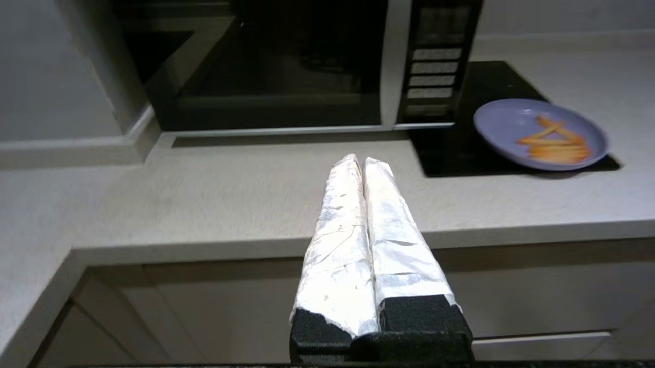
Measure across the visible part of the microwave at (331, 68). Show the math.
Real span ≈ 48.2 cm
Opposite edges: (135, 68), (465, 68)
Span in pixels = 465 - 135 = 330 px
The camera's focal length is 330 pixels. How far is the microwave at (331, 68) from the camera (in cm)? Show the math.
Depth = focal length · real span / span in pixels = 330 · 48.2 / 330 = 48.2 cm
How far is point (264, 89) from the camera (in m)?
0.503
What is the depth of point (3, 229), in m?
0.458
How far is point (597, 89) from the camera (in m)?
0.702
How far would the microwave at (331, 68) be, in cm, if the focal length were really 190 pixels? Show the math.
Depth = focal length · real span / span in pixels = 190 · 48.2 / 330 = 27.8 cm
